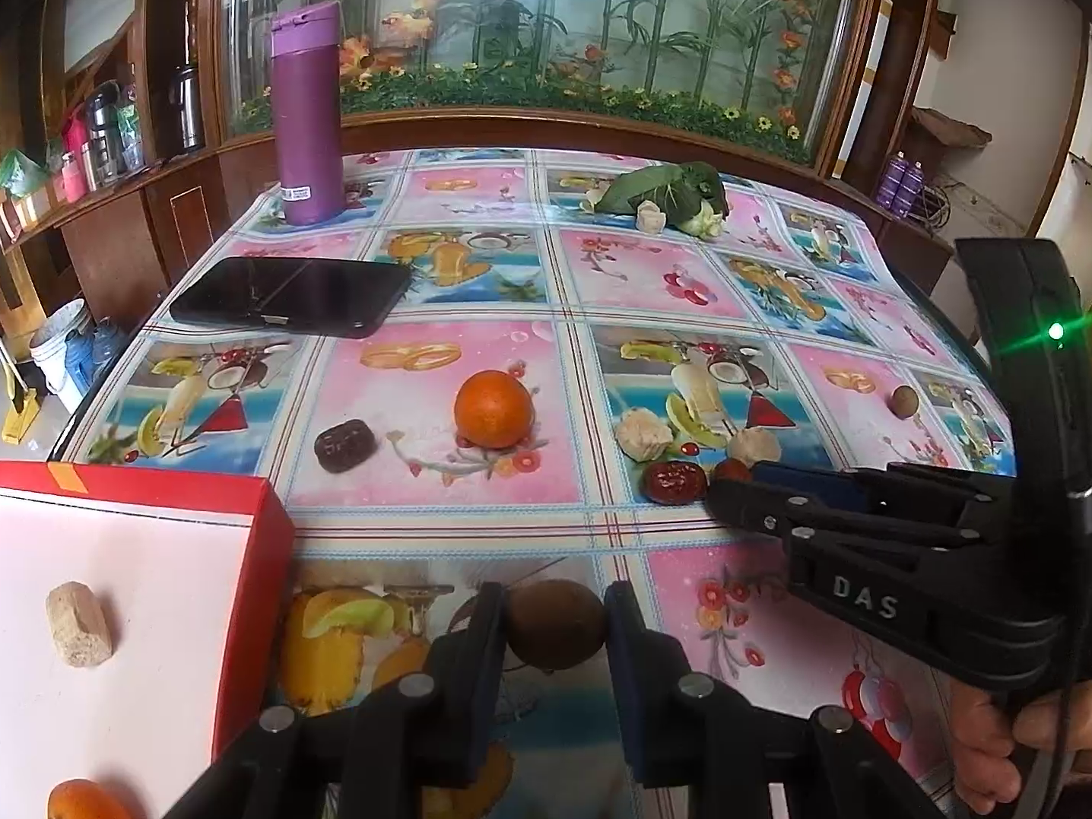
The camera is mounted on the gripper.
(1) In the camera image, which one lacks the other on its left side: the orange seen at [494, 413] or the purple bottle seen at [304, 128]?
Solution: the purple bottle
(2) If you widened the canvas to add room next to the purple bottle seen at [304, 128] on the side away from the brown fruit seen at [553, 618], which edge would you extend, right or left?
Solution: left
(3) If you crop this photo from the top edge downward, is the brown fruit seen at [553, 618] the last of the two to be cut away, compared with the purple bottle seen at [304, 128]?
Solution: yes
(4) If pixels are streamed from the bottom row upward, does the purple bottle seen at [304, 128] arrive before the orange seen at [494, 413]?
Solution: no
